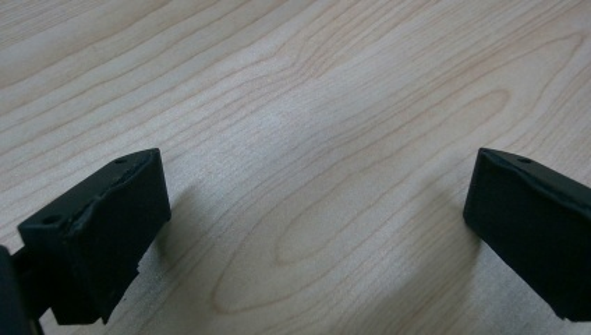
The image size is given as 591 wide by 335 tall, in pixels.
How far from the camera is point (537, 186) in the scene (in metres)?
0.07

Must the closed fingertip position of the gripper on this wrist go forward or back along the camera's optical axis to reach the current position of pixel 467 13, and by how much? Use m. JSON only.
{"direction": "forward", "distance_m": 0.019}

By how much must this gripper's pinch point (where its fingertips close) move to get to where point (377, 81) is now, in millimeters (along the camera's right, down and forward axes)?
(22, -35, 5)

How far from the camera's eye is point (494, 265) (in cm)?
9.3

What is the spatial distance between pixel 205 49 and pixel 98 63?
0.139 feet

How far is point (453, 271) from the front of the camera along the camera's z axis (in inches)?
3.63

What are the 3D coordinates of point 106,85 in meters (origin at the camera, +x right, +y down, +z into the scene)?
(-0.072, -0.031, 0.115)

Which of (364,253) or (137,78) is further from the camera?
(137,78)

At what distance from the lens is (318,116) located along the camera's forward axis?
0.11m

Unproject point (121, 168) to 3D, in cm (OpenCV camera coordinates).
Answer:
(-4.1, 0.0, 7.1)

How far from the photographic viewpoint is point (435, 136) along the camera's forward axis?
4.27 inches

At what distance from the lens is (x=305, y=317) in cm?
8.8

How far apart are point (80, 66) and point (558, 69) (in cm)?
19.0

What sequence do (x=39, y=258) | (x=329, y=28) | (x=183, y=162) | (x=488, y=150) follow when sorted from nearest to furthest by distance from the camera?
(x=39, y=258) < (x=488, y=150) < (x=183, y=162) < (x=329, y=28)

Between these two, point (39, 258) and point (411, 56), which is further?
point (411, 56)

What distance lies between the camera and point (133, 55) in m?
0.12

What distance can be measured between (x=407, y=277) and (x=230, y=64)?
99 mm

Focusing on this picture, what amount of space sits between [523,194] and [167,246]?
97 mm

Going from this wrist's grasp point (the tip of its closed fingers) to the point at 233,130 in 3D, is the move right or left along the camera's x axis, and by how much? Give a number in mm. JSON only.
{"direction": "left", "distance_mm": 32}

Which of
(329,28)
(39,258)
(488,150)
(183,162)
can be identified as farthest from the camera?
(329,28)

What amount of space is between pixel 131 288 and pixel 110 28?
0.10 meters

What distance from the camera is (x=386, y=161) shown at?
0.10 m

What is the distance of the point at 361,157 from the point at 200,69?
0.233 feet

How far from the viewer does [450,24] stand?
0.13 metres

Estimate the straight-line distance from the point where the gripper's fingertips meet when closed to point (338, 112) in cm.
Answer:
2.3

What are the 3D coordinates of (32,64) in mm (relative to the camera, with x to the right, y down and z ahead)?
(-103, -40, 118)

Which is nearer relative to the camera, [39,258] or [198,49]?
[39,258]
